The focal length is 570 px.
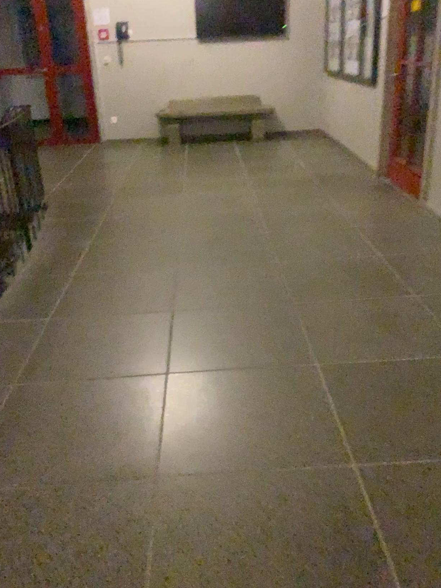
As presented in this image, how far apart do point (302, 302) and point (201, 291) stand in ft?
2.03

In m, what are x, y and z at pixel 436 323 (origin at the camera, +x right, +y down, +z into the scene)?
(1.10, 0.15, 2.89)

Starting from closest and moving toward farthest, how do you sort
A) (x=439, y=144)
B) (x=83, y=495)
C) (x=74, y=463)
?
1. (x=83, y=495)
2. (x=74, y=463)
3. (x=439, y=144)

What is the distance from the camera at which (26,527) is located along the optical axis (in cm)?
180

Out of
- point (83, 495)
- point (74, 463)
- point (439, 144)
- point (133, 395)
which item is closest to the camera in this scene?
point (83, 495)

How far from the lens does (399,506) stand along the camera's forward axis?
1801 millimetres

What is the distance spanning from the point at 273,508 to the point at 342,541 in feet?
0.79

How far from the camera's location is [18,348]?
2.89m

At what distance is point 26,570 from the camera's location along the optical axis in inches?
65.1

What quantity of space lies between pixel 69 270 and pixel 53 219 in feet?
4.02

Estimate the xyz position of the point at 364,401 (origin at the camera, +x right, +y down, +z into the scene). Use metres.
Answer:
(0.59, 0.44, 2.32)

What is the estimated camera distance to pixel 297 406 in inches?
91.0

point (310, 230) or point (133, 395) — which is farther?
point (310, 230)

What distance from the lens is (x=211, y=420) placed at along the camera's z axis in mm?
2256

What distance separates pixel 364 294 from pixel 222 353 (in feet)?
3.34

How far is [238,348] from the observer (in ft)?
9.09

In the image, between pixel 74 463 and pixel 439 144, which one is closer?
pixel 74 463

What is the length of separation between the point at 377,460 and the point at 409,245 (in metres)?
2.32

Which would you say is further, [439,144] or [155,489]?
[439,144]

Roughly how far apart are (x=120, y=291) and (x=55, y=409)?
3.96ft

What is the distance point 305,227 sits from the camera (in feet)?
14.7

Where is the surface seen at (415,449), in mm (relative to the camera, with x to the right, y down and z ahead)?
(697, 558, 2036)

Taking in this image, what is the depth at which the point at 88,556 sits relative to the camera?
168 cm
